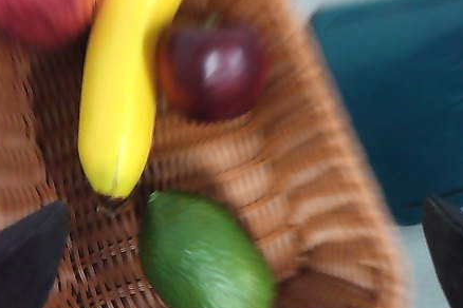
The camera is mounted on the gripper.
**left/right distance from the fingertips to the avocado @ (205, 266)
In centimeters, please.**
2 centimeters to the left

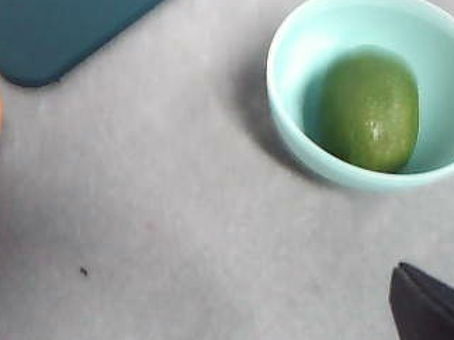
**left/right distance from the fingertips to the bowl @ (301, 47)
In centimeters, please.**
9 centimeters to the right

